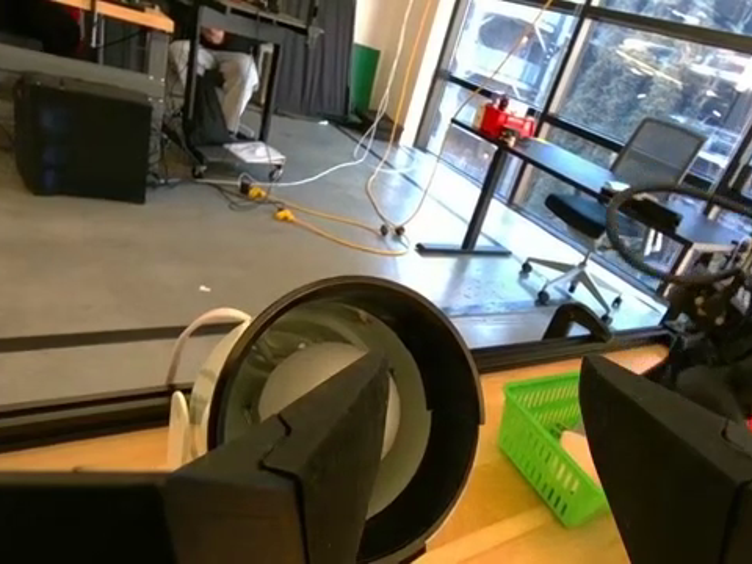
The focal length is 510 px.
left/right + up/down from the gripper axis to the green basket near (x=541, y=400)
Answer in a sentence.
The gripper should go 8.3 cm right and 19.2 cm down.
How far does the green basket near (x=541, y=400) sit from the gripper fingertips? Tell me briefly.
Something like 35.9 cm.
